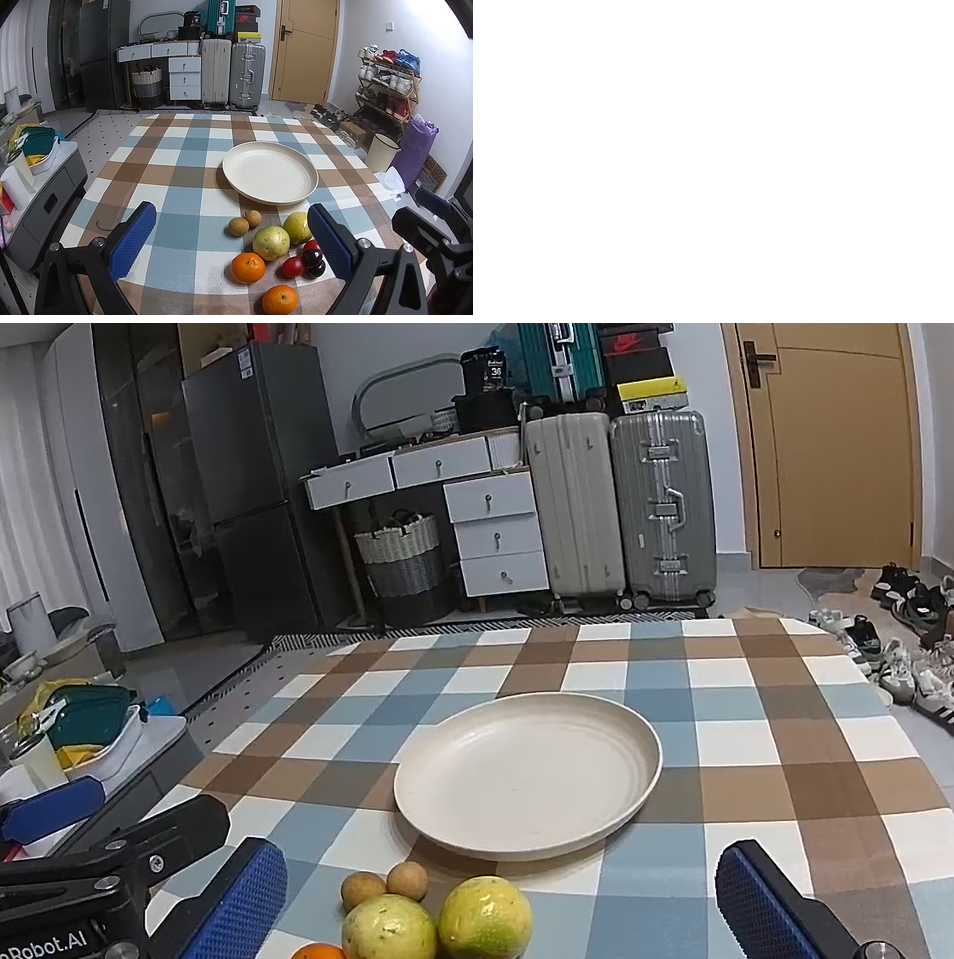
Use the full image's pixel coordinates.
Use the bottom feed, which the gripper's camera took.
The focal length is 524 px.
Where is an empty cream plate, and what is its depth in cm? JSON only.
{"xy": [529, 774], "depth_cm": 45.9}
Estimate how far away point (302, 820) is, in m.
0.454
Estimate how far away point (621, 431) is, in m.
1.997
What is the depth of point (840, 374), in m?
2.165
